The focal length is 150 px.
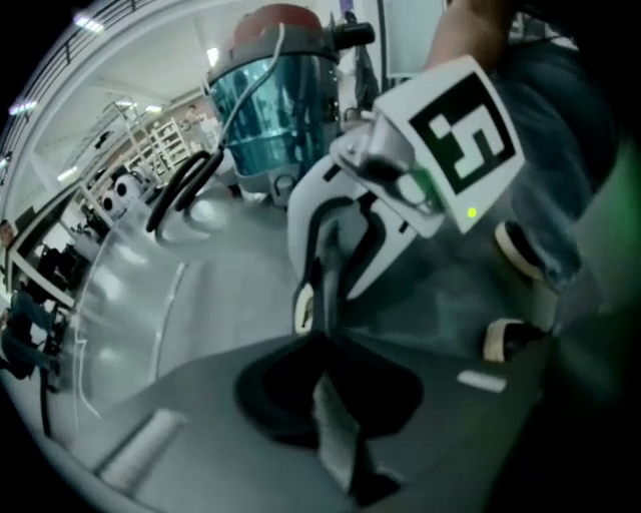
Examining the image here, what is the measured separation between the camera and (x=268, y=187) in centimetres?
30.9

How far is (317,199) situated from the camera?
11.8 centimetres

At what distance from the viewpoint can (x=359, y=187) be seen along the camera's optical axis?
0.375ft

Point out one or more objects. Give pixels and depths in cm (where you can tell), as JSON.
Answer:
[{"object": "bag", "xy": [340, 442]}, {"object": "vacuum cleaner", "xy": [272, 101]}, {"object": "black hose", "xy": [201, 180], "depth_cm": 37.4}]

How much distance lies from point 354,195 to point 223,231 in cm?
34.7

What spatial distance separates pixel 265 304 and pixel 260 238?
0.15m

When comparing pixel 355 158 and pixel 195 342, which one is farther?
pixel 195 342

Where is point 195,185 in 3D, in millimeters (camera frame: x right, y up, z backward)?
(-400, 226, -367)

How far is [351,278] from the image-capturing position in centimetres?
14.9

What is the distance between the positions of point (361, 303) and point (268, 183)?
30.1 centimetres

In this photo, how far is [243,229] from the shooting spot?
1.078 feet

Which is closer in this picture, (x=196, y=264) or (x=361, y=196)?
(x=361, y=196)

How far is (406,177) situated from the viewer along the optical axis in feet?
0.34

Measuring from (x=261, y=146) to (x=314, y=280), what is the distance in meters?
0.30

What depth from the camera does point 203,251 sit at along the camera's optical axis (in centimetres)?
29.9

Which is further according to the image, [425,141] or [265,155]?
[265,155]

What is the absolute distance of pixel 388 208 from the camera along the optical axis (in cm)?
11.9

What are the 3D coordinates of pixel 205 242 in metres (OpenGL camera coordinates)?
(-0.288, 0.036, -0.318)
